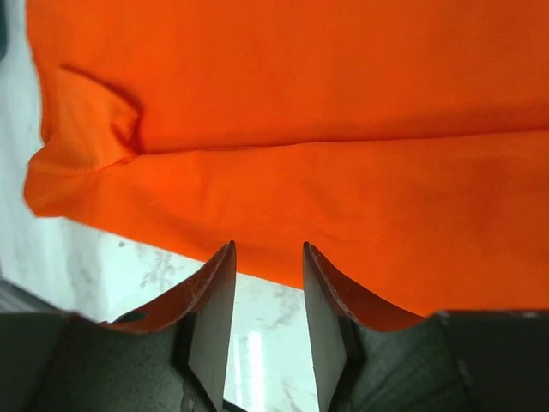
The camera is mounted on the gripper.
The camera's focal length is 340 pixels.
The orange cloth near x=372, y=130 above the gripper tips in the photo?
yes
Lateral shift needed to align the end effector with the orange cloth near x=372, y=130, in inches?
2.5 in right
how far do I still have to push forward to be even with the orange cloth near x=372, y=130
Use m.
0.089 m
